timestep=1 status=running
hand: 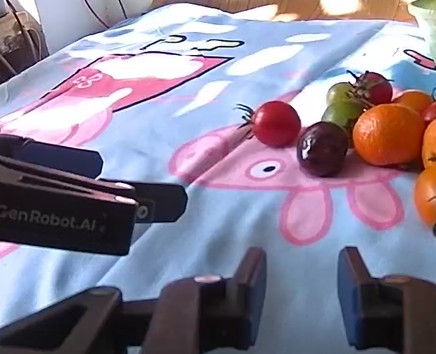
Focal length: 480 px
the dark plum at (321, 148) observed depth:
24.8 centimeters.
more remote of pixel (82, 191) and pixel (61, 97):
Pixel (61, 97).
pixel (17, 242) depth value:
14.7 centimeters.
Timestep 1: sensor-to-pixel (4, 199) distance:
14.2 centimeters.
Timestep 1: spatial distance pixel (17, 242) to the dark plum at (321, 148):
16.2 centimeters.
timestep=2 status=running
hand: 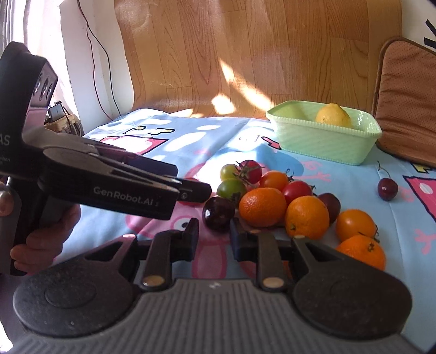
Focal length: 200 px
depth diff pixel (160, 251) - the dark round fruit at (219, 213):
-8.2 centimeters.
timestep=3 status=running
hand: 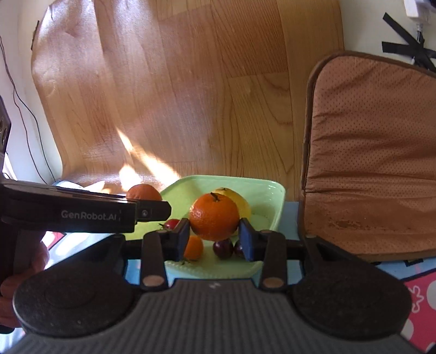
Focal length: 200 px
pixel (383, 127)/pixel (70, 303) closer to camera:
Pixel (70, 303).
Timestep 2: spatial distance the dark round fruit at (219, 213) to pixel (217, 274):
4.7 centimeters.
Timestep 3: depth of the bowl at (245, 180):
28.8 centimeters.
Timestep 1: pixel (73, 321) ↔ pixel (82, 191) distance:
8.1 centimeters.
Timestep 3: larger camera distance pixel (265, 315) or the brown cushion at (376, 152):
The brown cushion at (376, 152).
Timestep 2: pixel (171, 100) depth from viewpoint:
55.5 centimeters.
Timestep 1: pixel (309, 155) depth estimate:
25.1 centimeters.
